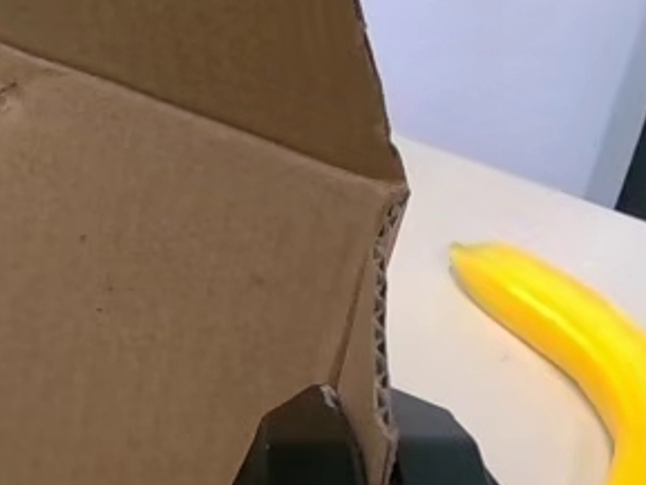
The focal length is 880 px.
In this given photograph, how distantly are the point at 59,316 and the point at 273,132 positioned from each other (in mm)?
44

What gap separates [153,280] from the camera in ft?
0.376

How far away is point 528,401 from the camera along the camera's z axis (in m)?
0.385

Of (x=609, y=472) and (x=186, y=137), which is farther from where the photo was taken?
(x=609, y=472)

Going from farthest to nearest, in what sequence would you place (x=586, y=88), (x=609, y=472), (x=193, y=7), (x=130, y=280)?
1. (x=586, y=88)
2. (x=609, y=472)
3. (x=130, y=280)
4. (x=193, y=7)

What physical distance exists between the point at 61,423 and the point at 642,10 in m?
0.660

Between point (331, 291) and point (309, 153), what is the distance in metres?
0.016

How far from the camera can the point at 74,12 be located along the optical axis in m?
0.107

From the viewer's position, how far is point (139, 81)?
10.7 cm

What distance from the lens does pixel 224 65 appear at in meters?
0.099

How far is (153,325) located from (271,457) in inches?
1.76

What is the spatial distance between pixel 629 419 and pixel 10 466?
279mm

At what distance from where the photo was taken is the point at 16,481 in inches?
5.17

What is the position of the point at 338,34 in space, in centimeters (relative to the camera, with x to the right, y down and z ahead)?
(0.1, -2.1, 9.0)

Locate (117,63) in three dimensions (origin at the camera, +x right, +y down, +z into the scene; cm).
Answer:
(-2.5, -2.2, 10.8)

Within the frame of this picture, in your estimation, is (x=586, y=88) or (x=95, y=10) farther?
(x=586, y=88)

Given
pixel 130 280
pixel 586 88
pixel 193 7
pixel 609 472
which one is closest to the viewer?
pixel 193 7

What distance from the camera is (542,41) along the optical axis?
0.737 m

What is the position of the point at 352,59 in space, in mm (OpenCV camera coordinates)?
(3, -18, 92)

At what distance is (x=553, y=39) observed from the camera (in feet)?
2.400

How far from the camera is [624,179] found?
72.5 centimetres
